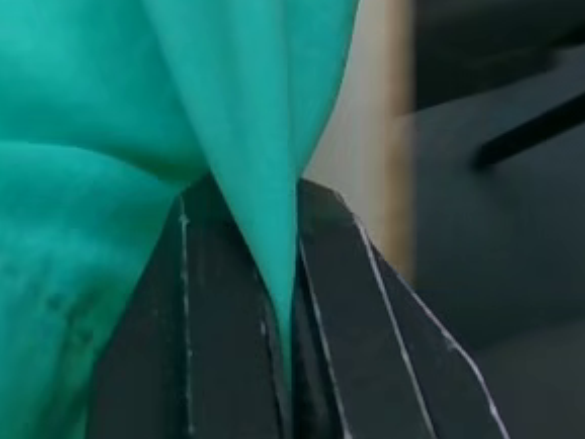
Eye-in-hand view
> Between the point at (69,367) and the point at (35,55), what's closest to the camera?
point at (69,367)
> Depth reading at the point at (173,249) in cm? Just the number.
7.3
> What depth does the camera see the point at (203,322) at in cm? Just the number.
6.6
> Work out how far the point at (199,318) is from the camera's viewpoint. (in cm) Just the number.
6.7
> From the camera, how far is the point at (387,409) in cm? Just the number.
6.4
